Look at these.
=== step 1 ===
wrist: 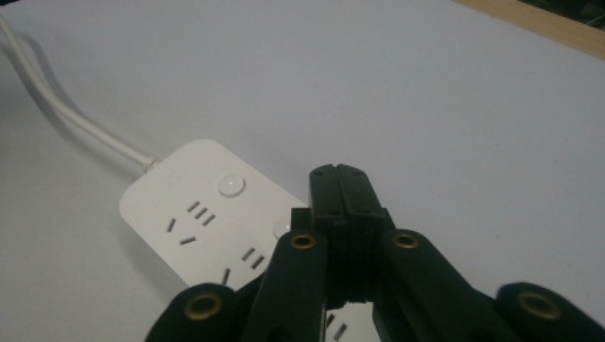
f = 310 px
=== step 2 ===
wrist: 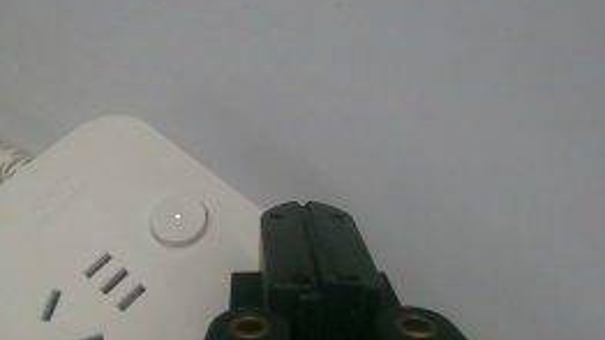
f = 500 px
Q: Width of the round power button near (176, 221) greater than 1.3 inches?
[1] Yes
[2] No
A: 2
